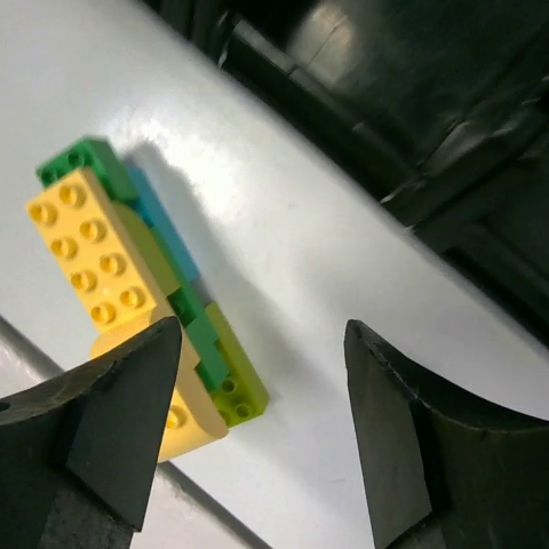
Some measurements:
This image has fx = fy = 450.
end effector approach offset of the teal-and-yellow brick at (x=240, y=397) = 18 millimetres
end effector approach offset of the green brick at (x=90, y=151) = 84 millimetres
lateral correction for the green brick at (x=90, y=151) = Left 77 millimetres
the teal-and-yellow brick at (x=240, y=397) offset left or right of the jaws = Left 13 millimetres
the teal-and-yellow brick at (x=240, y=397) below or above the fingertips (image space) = Below
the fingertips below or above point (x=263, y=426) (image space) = Above
